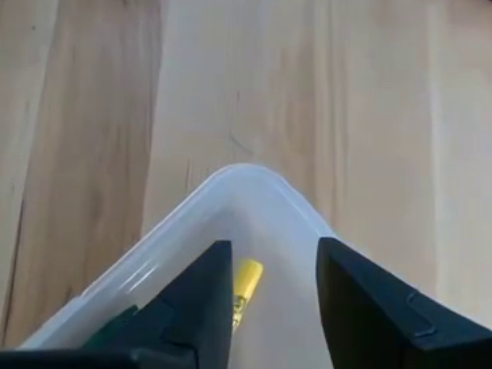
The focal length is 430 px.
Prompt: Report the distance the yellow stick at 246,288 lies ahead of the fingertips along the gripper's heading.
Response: 4.7 cm.

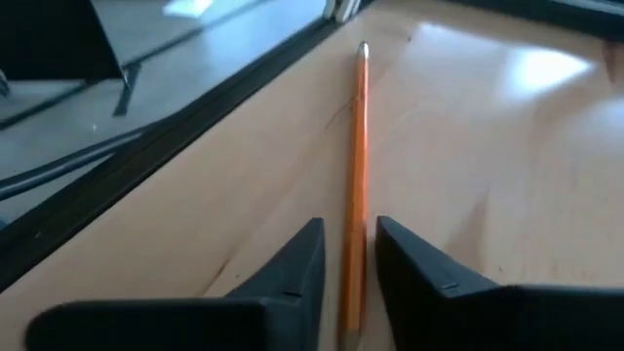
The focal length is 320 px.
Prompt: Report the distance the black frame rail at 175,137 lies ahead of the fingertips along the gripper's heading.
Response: 0.8 cm.

